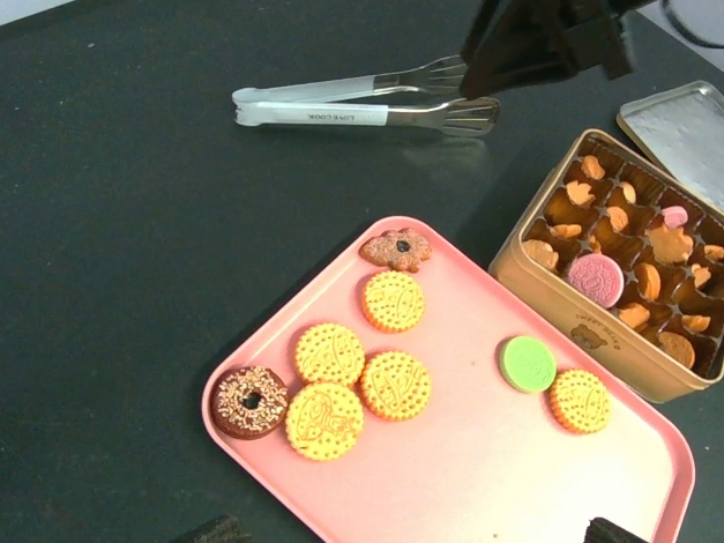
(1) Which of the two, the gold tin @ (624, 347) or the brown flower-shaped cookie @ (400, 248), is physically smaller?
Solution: brown flower-shaped cookie
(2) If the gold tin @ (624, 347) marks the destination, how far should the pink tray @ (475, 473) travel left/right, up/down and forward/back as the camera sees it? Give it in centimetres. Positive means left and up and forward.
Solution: (-12, +8, +4)
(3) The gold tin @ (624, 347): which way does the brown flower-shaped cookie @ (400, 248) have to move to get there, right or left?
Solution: right
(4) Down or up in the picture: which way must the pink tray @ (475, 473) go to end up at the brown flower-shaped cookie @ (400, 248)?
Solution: up
